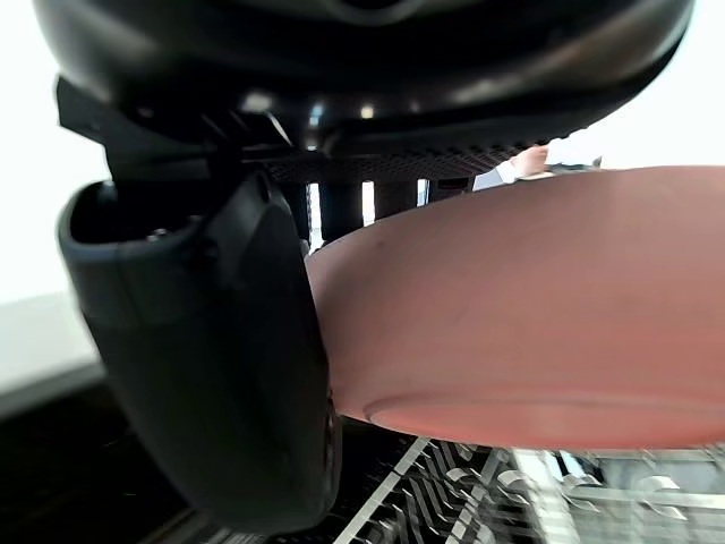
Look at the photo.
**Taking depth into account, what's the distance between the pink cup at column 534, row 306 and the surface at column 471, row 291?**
1.2cm

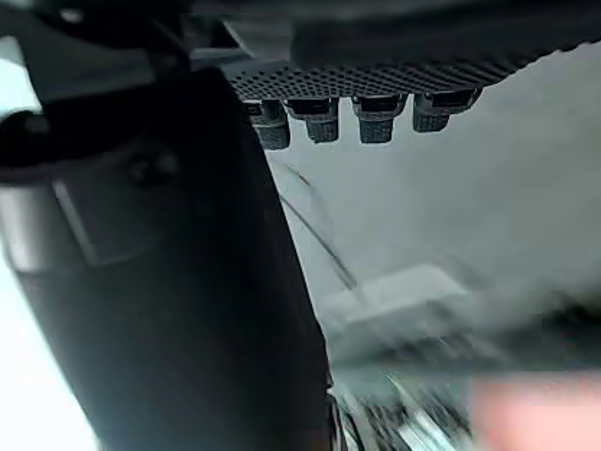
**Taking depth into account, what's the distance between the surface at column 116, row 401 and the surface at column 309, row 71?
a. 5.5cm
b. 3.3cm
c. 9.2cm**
a

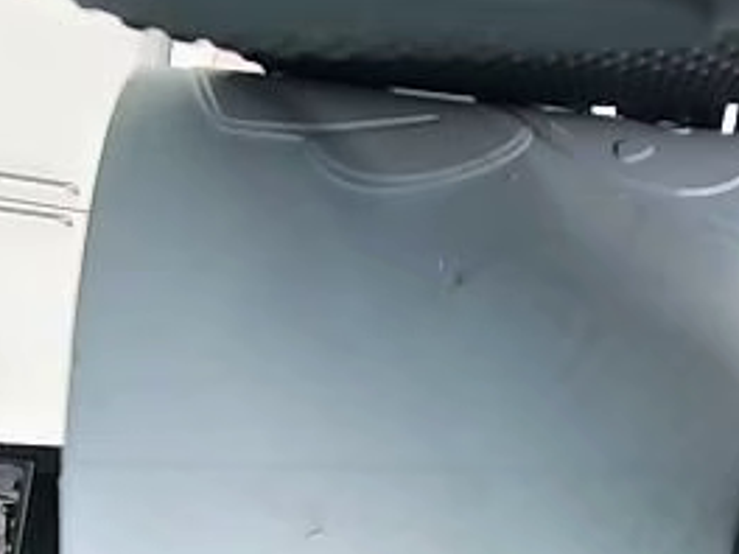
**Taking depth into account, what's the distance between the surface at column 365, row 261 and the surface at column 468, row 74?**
2.2cm

